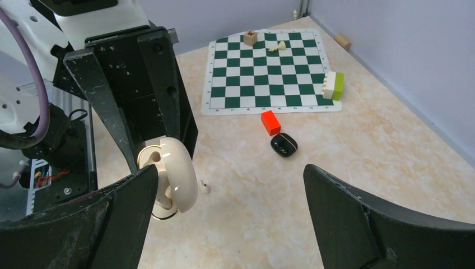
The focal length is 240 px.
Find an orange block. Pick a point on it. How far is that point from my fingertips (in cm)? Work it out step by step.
Where the fingertips would meet: pixel (231, 169), depth: about 14.9 cm
Orange block: pixel (271, 123), depth: about 52.5 cm
Ahead = object depth - fingertip depth = 52.5 - 14.9 = 37.6 cm
Right of the fingertips: about 7.7 cm
Down from the fingertips: about -4.8 cm
Total distance = sqrt(ahead^2 + right^2 + down^2) = sqrt(37.6^2 + 7.7^2 + (-4.8)^2) = 38.7 cm
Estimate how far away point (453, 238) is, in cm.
4.8
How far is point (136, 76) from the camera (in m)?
0.193
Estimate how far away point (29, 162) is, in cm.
53.2
